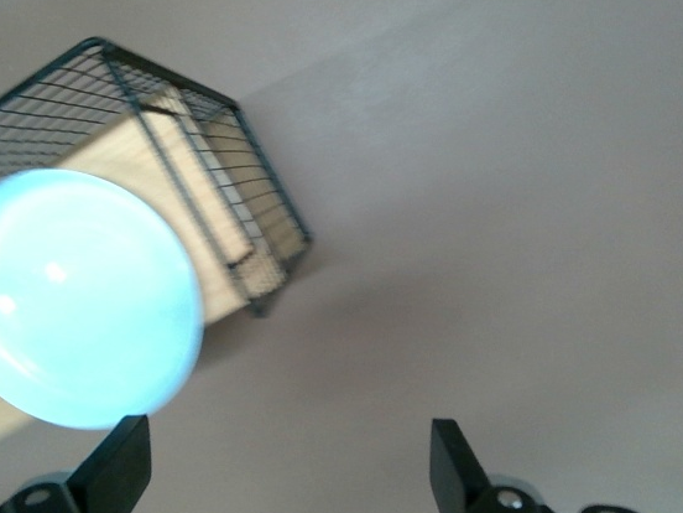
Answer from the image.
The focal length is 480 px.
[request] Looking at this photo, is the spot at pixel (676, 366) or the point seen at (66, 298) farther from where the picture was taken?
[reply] The spot at pixel (676, 366).
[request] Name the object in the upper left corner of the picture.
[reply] a wire basket
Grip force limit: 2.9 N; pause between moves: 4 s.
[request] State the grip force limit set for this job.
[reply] 2.9 N
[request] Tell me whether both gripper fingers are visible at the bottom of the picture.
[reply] Yes, both gripper fingers are visible.
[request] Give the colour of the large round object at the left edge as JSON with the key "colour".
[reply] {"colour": "light blue"}
